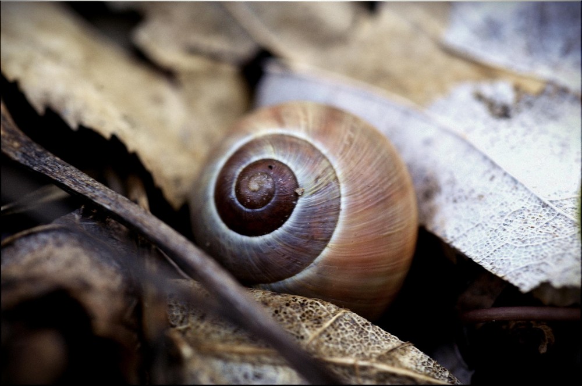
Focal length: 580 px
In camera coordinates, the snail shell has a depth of 51 mm.
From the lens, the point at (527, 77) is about 63 mm away.
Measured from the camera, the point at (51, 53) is 65 mm away.
